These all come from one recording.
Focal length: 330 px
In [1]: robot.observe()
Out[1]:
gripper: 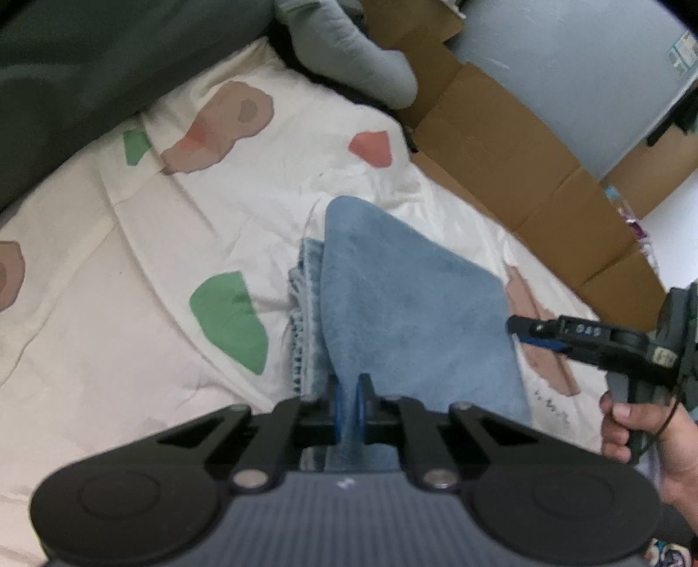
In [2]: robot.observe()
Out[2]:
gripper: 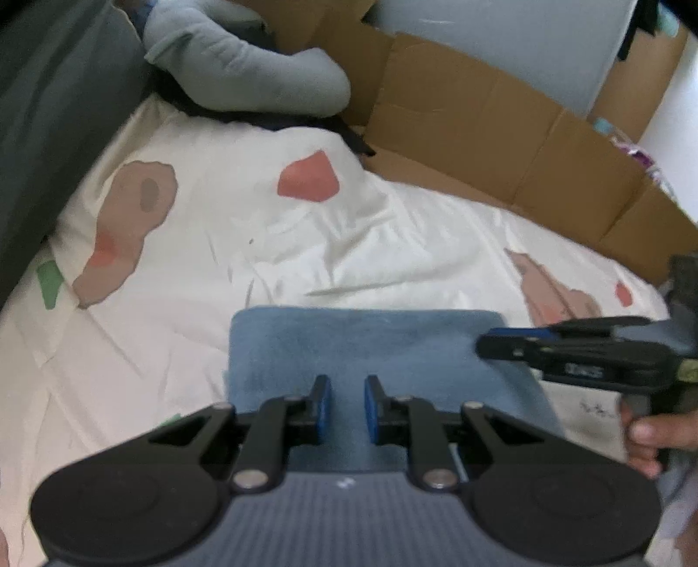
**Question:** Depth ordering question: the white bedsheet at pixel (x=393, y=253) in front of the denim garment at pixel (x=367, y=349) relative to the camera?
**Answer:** nope

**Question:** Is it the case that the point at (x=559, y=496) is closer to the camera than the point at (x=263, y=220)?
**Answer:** yep

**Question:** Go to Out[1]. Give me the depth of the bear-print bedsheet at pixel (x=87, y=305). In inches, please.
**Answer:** 7.0

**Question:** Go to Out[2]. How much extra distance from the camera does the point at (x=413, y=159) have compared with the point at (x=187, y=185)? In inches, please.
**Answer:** 10.7

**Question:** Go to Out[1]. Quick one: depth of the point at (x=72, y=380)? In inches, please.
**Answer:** 6.0

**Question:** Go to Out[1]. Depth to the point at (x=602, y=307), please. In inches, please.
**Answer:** 23.7

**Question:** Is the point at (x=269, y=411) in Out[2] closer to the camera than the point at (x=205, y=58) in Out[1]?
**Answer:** yep

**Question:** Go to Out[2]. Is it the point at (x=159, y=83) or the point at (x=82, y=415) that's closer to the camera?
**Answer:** point at (x=82, y=415)

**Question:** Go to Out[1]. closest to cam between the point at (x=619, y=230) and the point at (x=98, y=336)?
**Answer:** point at (x=98, y=336)

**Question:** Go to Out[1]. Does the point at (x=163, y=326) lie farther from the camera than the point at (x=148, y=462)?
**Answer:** yep

